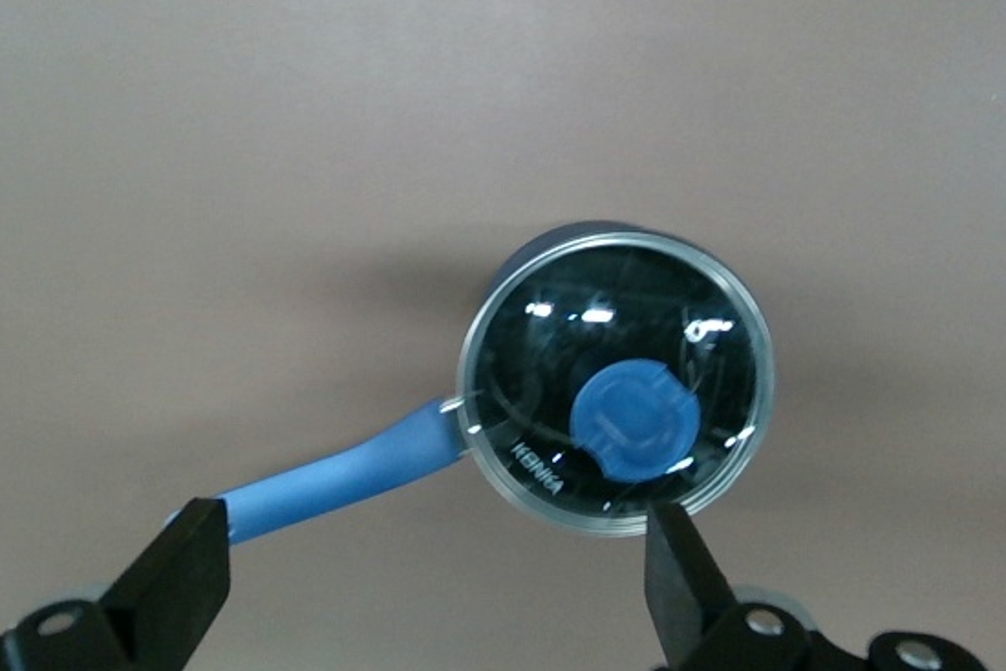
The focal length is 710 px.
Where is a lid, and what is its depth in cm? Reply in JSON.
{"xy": [617, 381], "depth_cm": 34.0}
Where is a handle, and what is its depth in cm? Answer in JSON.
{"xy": [333, 474], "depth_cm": 38.0}
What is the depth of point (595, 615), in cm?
50.0
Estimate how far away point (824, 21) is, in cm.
43.6
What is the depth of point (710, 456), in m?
0.40
